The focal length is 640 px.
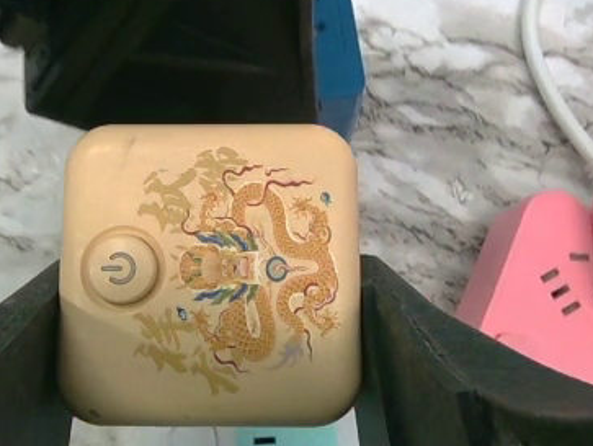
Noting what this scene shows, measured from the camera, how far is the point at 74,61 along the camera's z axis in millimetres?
118

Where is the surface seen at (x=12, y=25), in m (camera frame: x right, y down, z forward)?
(-0.057, -0.040, 0.122)

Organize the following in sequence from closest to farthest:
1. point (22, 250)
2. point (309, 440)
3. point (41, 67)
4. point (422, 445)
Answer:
point (422, 445), point (41, 67), point (309, 440), point (22, 250)

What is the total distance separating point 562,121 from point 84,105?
0.211 meters

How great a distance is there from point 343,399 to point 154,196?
5.0 centimetres

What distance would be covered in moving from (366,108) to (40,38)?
175 mm

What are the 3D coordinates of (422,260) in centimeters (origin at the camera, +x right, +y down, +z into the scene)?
(5.0, 1.5, 26.5)

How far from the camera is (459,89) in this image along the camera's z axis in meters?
0.282

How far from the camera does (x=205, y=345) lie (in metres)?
0.114

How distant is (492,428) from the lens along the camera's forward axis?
0.070m

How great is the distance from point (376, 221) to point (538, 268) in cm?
6.7

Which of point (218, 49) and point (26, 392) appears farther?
point (218, 49)

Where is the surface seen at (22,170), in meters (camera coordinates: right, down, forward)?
(-0.121, -0.023, 0.273)

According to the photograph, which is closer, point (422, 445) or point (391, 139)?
point (422, 445)

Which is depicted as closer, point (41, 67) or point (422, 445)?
point (422, 445)

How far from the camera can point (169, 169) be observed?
0.118 metres

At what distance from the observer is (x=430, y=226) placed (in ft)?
0.879

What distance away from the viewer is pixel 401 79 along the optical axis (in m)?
0.283

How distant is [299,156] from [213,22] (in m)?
0.042

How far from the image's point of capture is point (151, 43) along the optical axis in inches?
5.15

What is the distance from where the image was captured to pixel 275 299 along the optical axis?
4.56 inches

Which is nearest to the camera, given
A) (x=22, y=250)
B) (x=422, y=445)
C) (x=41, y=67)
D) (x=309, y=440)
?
(x=422, y=445)

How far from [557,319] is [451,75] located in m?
0.116
